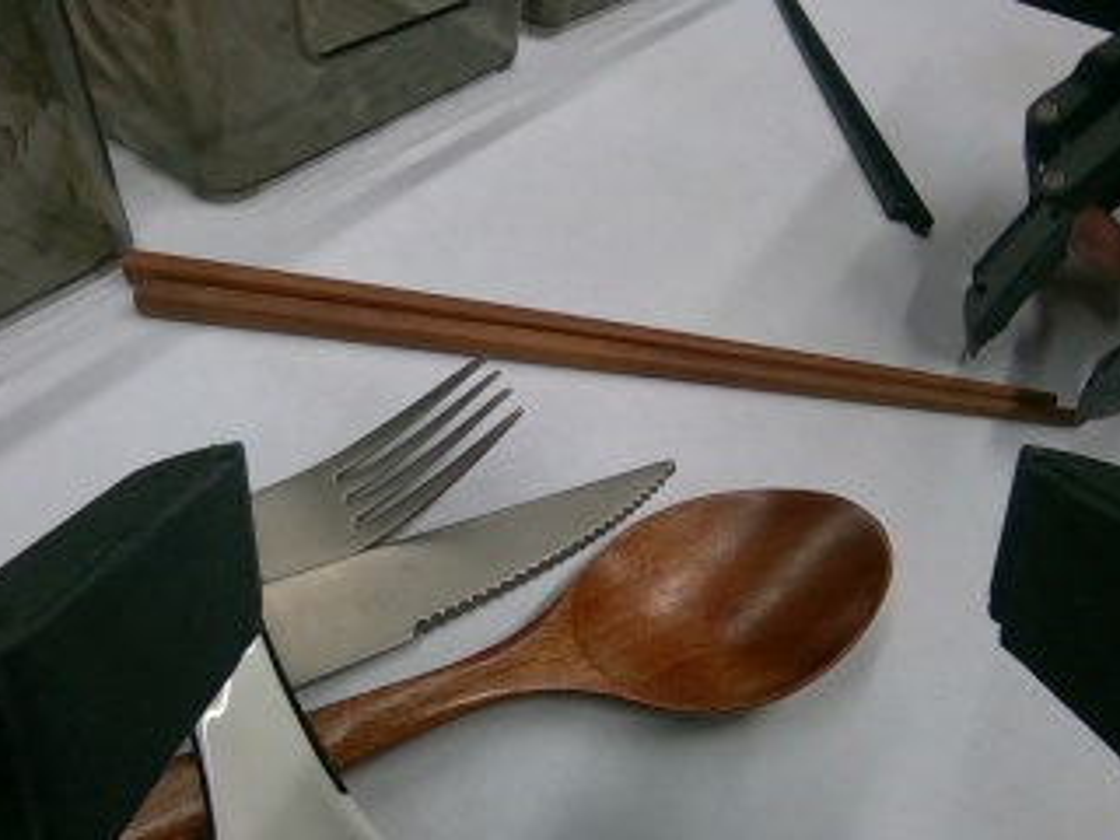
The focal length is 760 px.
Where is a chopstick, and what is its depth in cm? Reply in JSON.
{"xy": [187, 288], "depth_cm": 18.2}
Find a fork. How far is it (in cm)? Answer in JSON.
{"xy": [341, 502], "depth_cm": 15.3}
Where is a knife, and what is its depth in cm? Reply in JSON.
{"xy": [351, 607], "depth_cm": 13.8}
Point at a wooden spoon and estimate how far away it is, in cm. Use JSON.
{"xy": [722, 603], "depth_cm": 14.1}
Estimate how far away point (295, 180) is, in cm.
22.7
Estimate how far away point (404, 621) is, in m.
0.139
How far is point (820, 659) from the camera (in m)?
0.134
